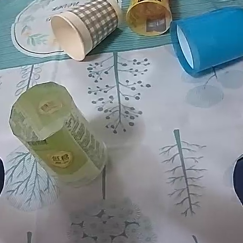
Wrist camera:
How long do you think the grey checked paper cup at (87, 29) is?
A. 3.5 centimeters
B. 8.1 centimeters
C. 5.3 centimeters
D. 12.3 centimeters
D.

Straight-line distance, the blue plastic cup at (216, 40) to the grey checked paper cup at (87, 29)?
A. 19.1 centimeters
B. 11.8 centimeters
A.

4.1 centimeters of clearance, enough for the grey checked paper cup at (87, 29)?
A. No
B. Yes
A.

Distance of the grey checked paper cup at (87, 29) from the lens?
A. 180.0 centimeters
B. 41.8 centimeters
C. 86.7 centimeters
B.

